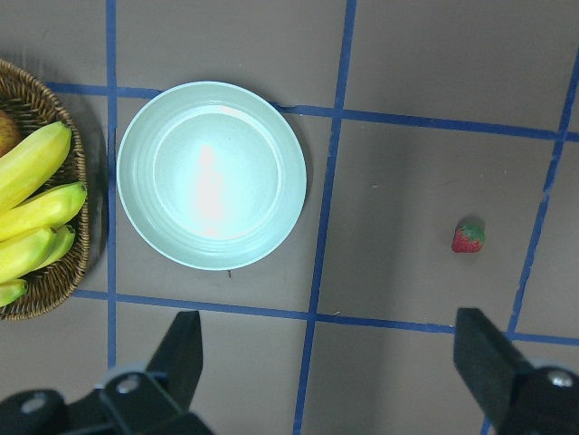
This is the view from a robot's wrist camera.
the pale mint plate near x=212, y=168 along-axis offset from the jaw tips	303 mm.
the pale mint plate L-R distance from jaws	Left: 109 mm.
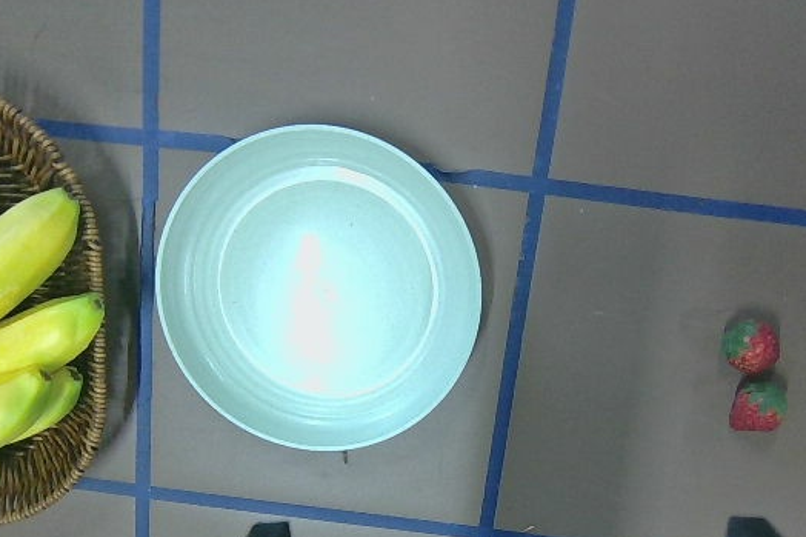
the pale mint plate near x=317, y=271 along-axis offset from the jaw tips	298 mm.
the pale mint plate L-R distance from jaws	Left: 104 mm.
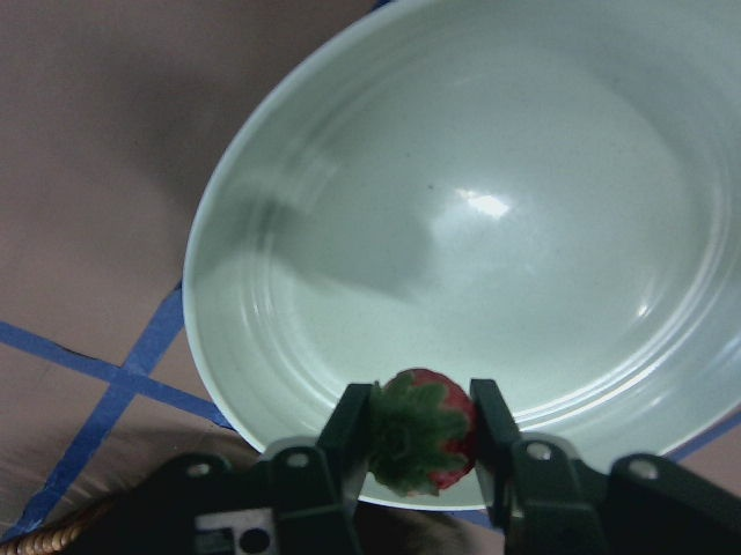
the plate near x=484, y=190 along-axis offset from the jaw tips	13 mm.
the plate L-R distance from jaws	Right: 19 mm.
